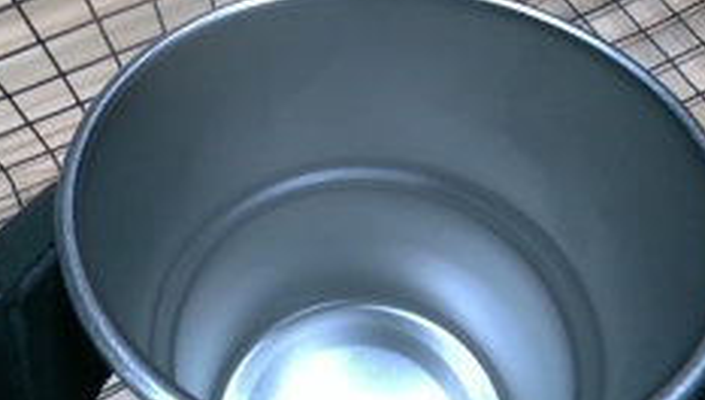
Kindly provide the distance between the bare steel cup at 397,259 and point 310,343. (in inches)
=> About 1 inch
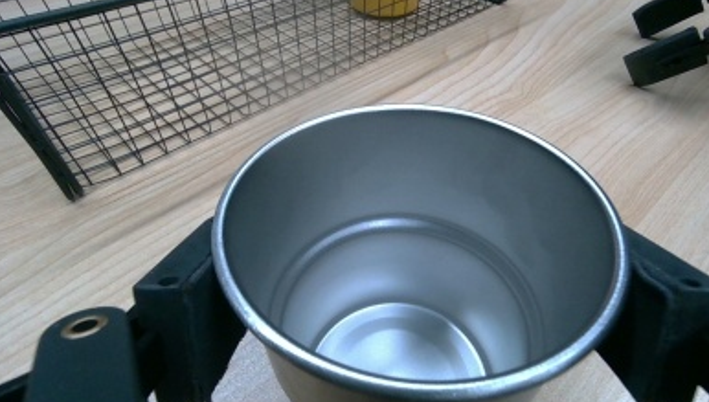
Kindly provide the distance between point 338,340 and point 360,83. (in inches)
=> About 8 inches
